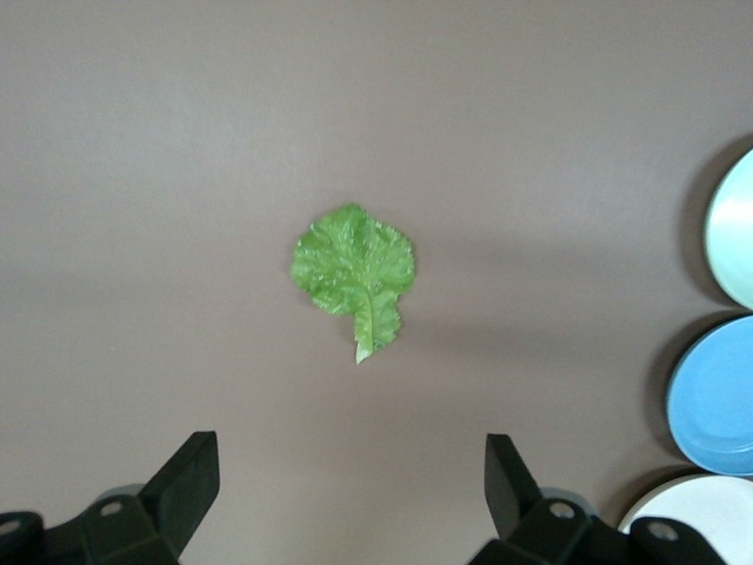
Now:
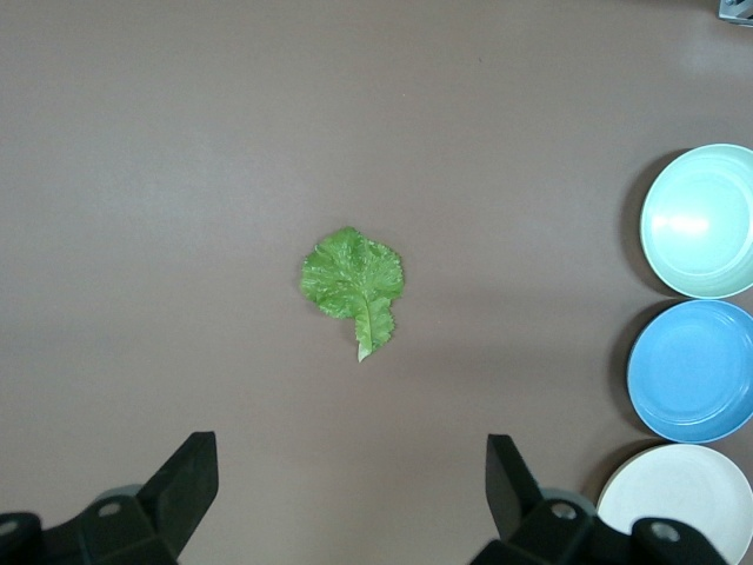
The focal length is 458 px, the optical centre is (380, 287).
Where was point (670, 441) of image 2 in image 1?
[706, 471]
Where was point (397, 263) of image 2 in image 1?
[408, 250]
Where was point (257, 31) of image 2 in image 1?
out of view
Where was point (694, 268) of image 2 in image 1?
out of view
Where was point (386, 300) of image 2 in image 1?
[393, 295]
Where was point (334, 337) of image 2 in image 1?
[329, 333]
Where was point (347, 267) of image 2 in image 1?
[348, 253]
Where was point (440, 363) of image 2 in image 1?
[451, 369]
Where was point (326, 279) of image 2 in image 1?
[322, 266]
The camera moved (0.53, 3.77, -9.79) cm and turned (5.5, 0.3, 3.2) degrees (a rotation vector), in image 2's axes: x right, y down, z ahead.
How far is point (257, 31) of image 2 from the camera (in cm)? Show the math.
Same point in image 1: out of view, so can't triangulate
Depth: about 55.6 cm
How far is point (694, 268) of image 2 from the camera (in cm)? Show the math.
Same point in image 1: out of view, so can't triangulate
Depth: about 60.0 cm
